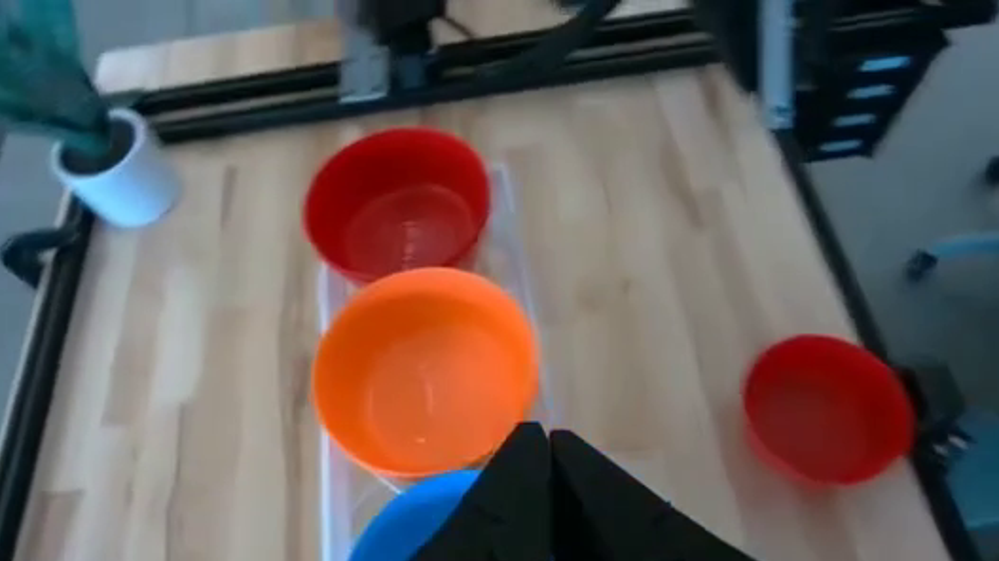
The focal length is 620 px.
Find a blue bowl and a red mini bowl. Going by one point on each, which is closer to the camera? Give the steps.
Blue bowl: pixel (414, 514), depth ≈ 29.5 cm
Red mini bowl: pixel (823, 395), depth ≈ 49.9 cm
Compare the depths: 29.5 < 49.9
Closer: blue bowl
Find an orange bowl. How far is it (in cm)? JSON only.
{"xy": [427, 353], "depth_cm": 36.7}
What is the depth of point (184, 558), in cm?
48.7
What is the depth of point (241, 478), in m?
0.513
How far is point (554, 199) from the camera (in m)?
0.613
